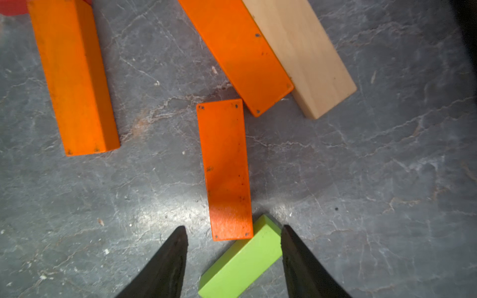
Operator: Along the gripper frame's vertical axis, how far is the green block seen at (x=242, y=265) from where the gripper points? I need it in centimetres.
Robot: down: 4.4cm
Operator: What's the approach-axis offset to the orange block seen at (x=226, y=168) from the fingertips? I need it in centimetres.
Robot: about 3.0cm
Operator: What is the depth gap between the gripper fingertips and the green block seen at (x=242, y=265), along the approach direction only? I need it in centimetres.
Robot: about 1.1cm
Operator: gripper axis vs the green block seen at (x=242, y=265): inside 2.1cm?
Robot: no
